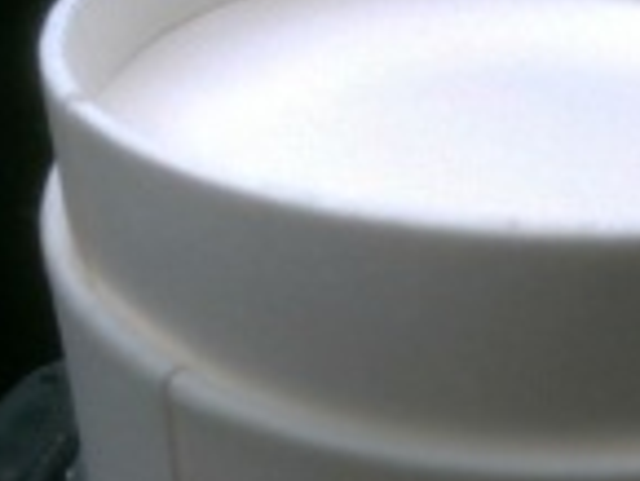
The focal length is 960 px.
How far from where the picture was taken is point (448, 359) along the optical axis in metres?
0.04

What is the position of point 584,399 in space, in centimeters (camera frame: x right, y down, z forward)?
(1.3, 0.8, 4.4)

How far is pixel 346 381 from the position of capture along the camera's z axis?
0.154 ft

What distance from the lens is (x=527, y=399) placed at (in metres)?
0.04

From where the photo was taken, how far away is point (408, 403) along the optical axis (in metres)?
0.05

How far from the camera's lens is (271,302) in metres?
0.05

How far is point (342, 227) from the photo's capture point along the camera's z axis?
0.04m

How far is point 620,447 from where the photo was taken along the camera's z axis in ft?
0.15

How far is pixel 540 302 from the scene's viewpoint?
0.04 meters

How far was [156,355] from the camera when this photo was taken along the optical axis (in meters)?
0.05

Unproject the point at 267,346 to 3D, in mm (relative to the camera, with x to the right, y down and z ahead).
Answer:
(-3, 5, 48)

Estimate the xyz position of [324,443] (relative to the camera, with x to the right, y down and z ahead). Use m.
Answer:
(0.000, 0.010, 0.047)
